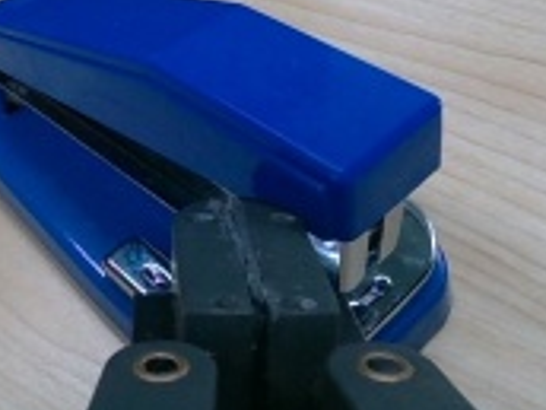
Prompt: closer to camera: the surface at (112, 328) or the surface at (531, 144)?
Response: surface at (112, 328)

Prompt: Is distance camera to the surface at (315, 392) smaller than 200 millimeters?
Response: yes

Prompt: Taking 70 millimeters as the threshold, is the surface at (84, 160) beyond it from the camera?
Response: yes

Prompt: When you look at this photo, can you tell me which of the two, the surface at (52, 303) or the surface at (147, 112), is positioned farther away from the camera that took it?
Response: surface at (52, 303)

